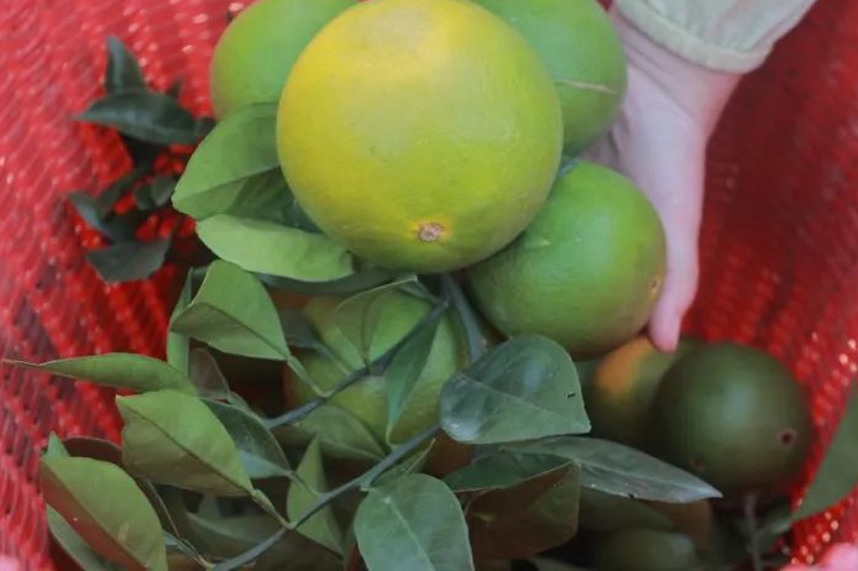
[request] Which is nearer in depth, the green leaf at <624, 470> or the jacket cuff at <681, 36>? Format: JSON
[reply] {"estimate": "green leaf"}
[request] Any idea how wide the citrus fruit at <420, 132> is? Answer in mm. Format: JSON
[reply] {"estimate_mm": 88}
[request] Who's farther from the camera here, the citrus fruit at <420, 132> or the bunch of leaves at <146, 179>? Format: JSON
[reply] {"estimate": "bunch of leaves"}
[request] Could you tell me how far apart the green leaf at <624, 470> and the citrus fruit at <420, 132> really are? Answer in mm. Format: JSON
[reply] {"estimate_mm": 129}
